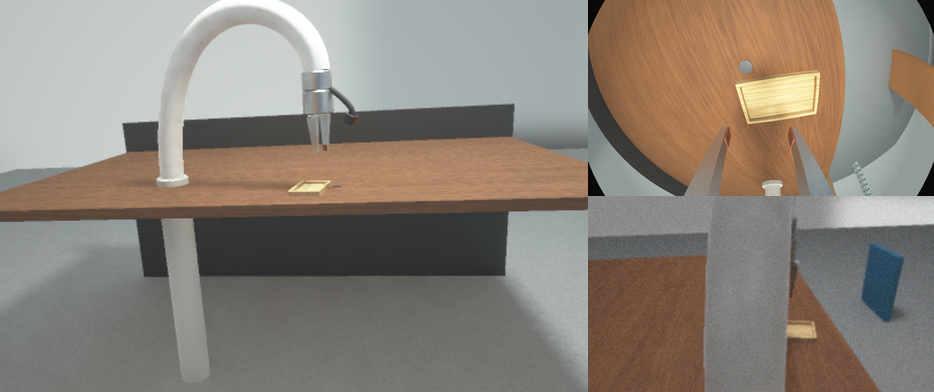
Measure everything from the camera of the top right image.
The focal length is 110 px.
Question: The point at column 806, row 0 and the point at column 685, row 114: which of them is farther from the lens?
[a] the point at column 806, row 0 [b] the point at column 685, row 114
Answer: [b] the point at column 685, row 114

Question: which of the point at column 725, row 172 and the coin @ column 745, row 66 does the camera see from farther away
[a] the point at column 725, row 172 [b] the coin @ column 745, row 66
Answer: [a] the point at column 725, row 172

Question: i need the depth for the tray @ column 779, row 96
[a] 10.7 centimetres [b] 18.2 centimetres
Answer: [b] 18.2 centimetres

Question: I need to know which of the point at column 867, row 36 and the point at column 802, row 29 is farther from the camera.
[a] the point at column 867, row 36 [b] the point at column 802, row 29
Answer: [a] the point at column 867, row 36

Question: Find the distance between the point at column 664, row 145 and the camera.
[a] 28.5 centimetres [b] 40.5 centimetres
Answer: [a] 28.5 centimetres

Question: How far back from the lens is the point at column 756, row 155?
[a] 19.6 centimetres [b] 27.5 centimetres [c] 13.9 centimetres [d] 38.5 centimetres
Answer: [b] 27.5 centimetres

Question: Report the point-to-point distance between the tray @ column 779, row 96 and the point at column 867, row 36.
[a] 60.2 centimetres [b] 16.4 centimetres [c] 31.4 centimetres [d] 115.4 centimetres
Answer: [d] 115.4 centimetres

